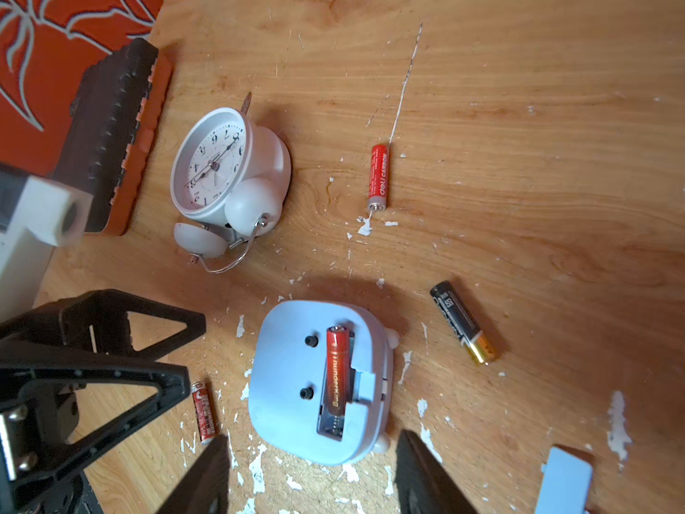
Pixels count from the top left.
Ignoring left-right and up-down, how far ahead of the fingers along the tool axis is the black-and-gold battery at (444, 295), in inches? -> 4.0in
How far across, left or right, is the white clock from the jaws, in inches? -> 3.1in to the left
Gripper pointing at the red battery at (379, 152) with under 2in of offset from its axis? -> no
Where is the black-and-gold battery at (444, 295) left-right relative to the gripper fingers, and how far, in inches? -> 3.0in to the right
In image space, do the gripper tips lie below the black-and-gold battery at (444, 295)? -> yes
